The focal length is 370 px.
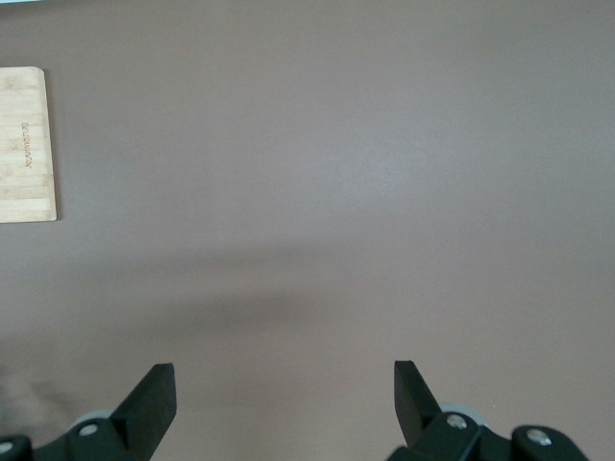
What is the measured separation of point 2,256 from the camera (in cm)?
60.6

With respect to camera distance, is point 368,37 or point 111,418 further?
point 368,37

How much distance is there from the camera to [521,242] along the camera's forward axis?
586 millimetres

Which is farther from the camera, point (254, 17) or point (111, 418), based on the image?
point (254, 17)

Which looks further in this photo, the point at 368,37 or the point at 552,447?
the point at 368,37

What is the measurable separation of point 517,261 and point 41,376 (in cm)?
80.6

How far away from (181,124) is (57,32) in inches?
9.57

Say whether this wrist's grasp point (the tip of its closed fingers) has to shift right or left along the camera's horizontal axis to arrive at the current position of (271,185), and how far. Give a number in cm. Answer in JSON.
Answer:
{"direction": "left", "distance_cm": 5.0}

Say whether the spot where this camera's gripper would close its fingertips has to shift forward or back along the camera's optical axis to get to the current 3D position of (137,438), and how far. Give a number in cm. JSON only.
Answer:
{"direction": "back", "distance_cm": 4.6}

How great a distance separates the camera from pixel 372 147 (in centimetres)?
58.2

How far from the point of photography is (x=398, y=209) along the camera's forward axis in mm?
588

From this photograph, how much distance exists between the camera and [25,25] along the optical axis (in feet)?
1.909

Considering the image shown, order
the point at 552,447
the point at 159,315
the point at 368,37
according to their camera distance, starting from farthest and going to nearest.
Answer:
the point at 159,315
the point at 368,37
the point at 552,447

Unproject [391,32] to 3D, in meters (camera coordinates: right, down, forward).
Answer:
(0.126, -0.309, 0.570)

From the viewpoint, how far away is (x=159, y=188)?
59.4cm

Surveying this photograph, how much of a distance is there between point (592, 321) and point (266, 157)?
584mm

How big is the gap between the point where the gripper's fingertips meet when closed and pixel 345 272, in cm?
43.7

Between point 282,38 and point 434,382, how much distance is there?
0.601 m

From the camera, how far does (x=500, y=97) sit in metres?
0.572

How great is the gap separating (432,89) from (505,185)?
189mm

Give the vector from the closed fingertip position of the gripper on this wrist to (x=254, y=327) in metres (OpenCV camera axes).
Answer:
(-0.080, 0.095, 0.441)

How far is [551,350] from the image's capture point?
23.48 inches

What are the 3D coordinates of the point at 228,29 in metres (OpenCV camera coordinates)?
(-0.127, -0.316, 0.575)

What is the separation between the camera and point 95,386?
2.026ft

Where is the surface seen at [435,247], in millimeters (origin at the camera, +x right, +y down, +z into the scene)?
(200, 24, 590)

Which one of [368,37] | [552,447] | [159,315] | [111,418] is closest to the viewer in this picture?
[552,447]

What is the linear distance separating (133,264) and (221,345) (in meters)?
0.195
